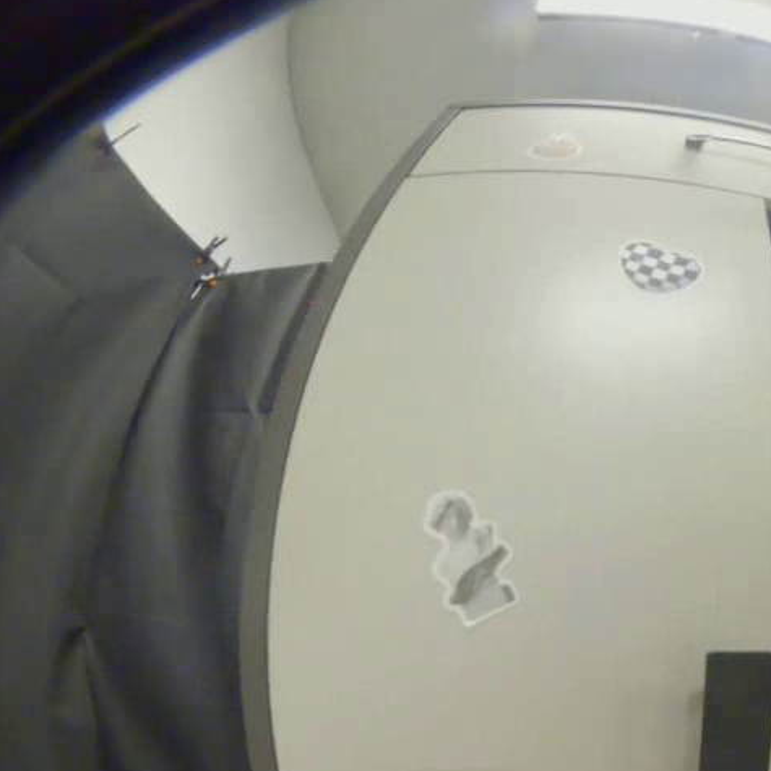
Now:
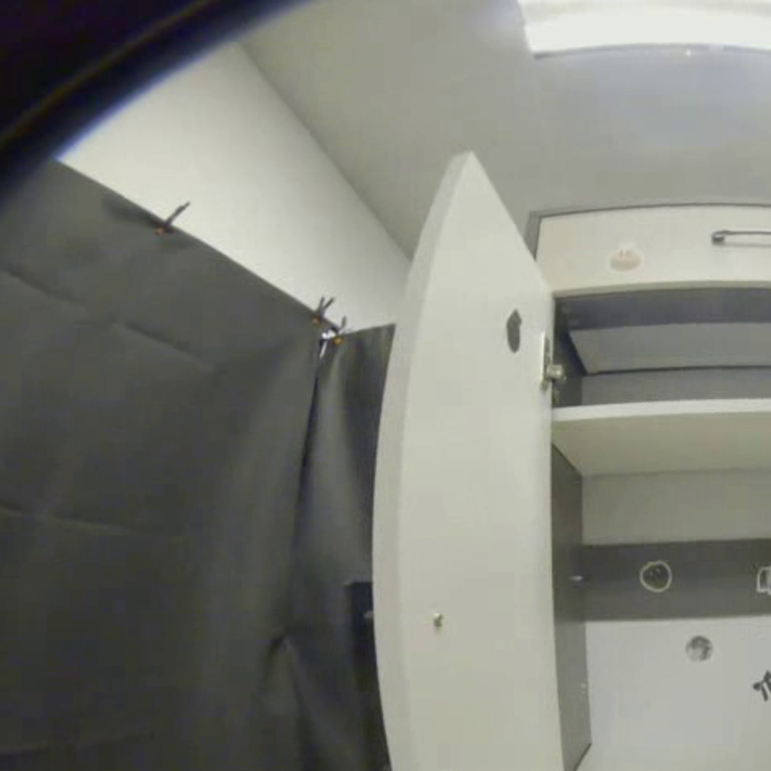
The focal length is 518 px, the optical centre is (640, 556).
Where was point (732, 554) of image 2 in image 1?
hidden
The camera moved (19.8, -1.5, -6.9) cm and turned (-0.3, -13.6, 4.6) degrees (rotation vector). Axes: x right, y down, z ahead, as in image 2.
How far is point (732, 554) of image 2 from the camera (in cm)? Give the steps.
Same point in image 1: hidden, so can't triangulate
Depth ≈ 62.2 cm
